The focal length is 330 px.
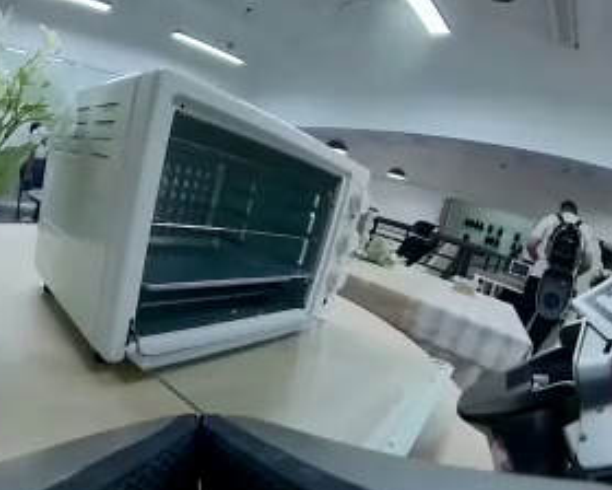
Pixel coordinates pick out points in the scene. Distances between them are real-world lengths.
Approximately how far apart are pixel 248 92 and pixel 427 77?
317.0cm

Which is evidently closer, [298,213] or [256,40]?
[298,213]

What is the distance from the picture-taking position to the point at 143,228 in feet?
0.791

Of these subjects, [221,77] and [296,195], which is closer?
[296,195]

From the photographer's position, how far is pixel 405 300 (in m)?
1.102

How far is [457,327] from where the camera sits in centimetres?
105.9

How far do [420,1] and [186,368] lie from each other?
3493 millimetres

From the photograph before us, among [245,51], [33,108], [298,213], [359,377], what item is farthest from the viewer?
[245,51]

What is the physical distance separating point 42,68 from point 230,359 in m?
0.369

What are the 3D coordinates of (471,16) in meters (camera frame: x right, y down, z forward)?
(2.306, -2.893, 3.910)

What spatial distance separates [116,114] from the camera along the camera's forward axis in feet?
0.771

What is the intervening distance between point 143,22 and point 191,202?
568.0 cm

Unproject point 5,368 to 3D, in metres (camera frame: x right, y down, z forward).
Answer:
(-0.267, 0.117, 0.208)

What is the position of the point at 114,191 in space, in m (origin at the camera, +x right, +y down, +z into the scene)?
(-0.149, -0.045, 0.232)

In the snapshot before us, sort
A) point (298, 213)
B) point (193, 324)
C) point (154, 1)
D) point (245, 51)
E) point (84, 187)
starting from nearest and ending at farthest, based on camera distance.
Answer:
point (84, 187)
point (193, 324)
point (298, 213)
point (154, 1)
point (245, 51)

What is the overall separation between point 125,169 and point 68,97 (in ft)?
0.296

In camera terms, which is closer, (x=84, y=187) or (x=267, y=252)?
(x=84, y=187)

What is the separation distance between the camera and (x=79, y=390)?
0.233m

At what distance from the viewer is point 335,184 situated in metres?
0.510

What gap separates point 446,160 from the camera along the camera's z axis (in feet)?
18.072

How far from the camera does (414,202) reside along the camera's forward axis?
5.870m

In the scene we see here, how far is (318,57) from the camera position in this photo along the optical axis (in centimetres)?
530.5

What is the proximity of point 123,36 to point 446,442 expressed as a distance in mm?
6005
